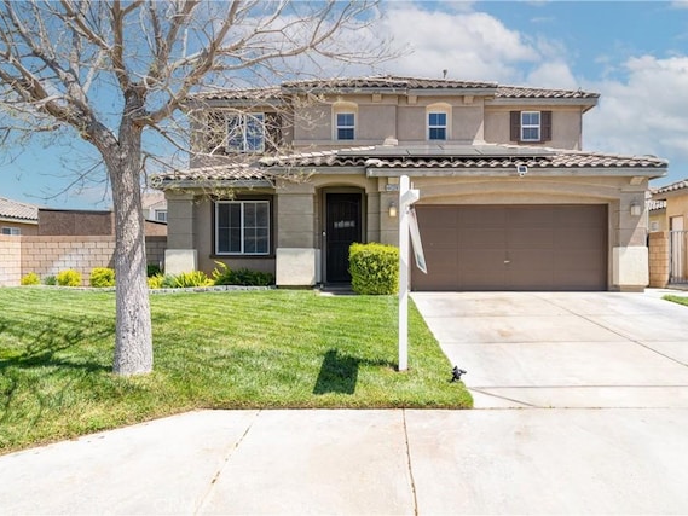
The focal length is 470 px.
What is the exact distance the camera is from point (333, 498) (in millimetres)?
3395

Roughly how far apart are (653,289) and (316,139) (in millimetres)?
11997

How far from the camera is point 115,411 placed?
5047mm

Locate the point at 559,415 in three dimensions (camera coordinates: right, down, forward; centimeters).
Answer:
(225, 164, 481)

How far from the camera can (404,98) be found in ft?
55.0

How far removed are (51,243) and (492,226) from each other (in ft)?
48.6

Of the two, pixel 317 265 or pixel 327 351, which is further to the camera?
pixel 317 265

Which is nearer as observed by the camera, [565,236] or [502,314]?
[502,314]

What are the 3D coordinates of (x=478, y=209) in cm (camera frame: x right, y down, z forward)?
(389, -140, 1343)

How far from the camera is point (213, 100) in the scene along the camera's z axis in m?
10.5

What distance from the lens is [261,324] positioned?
27.4 feet

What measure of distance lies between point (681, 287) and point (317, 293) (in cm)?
1193

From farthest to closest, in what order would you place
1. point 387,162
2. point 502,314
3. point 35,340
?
point 387,162, point 502,314, point 35,340

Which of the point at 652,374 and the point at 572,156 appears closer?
the point at 652,374

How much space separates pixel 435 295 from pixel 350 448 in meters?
8.92

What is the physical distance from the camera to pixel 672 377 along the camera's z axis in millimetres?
5843

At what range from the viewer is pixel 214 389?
18.1 ft

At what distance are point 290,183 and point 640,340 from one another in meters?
9.36

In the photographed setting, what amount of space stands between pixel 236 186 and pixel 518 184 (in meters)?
8.26

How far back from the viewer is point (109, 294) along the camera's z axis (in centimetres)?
1268

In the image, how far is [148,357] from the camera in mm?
5907

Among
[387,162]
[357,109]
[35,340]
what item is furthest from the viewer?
[357,109]

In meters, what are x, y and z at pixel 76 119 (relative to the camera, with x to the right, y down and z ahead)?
(-3.15, -1.64, 5.63)
